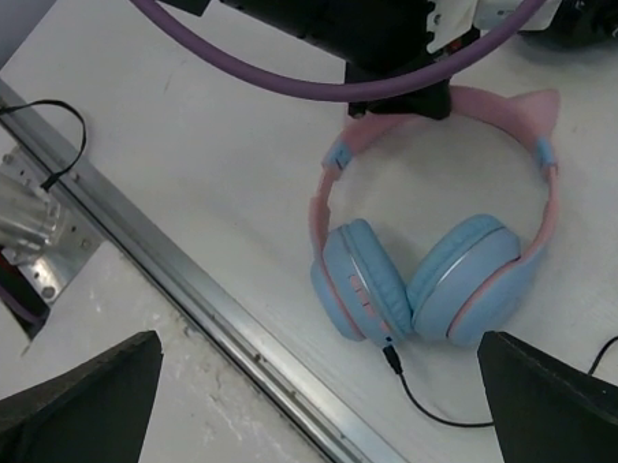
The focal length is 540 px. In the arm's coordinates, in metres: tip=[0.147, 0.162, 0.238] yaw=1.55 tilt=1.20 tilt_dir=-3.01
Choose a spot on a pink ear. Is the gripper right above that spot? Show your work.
Pink ear: pixel (539, 104)
Going straight down, the gripper lands at: (452, 403)
Gap right in the picture ≈ 0.085 m
Gap up in the picture ≈ 0.220 m
Picture right, in the arm's axes = (cos(yaw), sin(yaw)) = (cos(1.55), sin(1.55)) = (0.021, 1.000)
Picture up, in the arm's axes = (-sin(yaw), cos(yaw)) = (-1.000, 0.021)
Move = gap right × picture right + gap up × picture up = 0.085 × (0.021, 1.000) + 0.220 × (-1.000, 0.021) = (-0.218, 0.090) m
New position = tip + move = (0.147, 0.162) + (-0.218, 0.090) = (-0.071, 0.252) m
Length of the move = √((-0.218)² + 0.090²) = 0.236 m
Lined up (within 0.02 m)? 0.236 ≥ 0.02, so no
